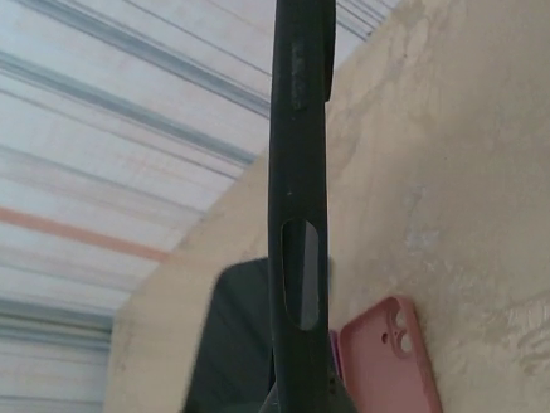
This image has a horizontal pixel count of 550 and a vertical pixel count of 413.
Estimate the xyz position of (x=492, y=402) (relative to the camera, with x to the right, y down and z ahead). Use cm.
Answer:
(12.2, 11.0, 26.6)

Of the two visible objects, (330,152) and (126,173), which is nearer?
(330,152)

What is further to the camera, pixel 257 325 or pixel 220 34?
pixel 220 34

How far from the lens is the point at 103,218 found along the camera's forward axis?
0.709 metres

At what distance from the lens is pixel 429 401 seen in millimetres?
295

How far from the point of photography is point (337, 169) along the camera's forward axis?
1.509 feet

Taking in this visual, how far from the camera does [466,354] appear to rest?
11.36 inches

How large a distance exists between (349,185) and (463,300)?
166mm

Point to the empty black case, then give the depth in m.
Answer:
(297, 159), 0.082 m

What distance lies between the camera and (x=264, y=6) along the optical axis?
1.496 ft

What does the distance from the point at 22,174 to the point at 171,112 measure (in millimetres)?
219

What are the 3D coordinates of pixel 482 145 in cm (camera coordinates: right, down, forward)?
(13.9, -4.1, 32.5)

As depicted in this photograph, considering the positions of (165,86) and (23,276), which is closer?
(165,86)

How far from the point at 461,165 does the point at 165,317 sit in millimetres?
524

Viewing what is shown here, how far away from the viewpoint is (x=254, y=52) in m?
0.495

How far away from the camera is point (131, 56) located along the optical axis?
0.493m

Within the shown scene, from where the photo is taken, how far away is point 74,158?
0.606m

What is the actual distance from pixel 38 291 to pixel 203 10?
629 millimetres
